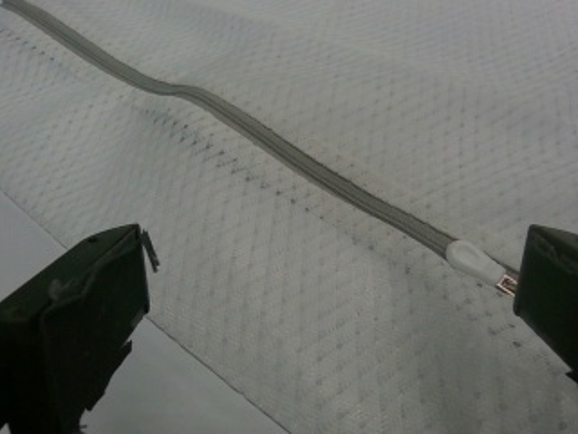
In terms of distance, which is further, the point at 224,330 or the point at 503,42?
the point at 503,42

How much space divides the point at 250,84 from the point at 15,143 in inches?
5.07

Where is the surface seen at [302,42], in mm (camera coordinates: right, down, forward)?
(8, -99, 222)

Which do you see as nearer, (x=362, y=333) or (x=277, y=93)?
(x=362, y=333)

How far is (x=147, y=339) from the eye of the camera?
0.150m

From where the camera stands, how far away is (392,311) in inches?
5.76

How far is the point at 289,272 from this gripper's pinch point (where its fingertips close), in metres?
0.049

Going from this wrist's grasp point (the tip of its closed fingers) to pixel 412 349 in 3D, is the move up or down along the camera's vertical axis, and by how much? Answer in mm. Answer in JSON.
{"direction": "down", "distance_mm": 41}

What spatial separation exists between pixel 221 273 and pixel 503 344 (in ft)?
0.347

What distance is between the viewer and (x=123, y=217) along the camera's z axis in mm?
179

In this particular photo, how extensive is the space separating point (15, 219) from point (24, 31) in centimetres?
14.8

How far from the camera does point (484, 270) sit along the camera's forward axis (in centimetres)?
14.4

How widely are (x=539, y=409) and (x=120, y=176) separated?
0.190 meters

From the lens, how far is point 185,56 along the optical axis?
234mm

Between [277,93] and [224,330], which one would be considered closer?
[224,330]

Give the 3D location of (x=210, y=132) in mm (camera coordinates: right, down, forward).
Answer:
(-38, -41, 190)

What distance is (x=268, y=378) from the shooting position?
0.138 m

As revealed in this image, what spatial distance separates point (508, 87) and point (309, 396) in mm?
177

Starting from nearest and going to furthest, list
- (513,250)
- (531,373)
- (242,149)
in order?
(531,373) → (513,250) → (242,149)

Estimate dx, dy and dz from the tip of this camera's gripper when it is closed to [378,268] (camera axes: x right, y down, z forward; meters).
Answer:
(0.025, 0.014, 0.043)

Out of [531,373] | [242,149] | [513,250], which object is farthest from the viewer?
[242,149]

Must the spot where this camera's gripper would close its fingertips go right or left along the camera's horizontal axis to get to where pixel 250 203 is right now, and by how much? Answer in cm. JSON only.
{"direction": "left", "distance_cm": 2.8}

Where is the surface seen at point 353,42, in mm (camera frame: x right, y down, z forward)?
(38, -102, 228)

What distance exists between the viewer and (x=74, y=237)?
0.578 ft

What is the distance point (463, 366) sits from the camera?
0.438 ft

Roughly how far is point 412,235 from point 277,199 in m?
0.059

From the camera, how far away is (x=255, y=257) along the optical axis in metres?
0.162
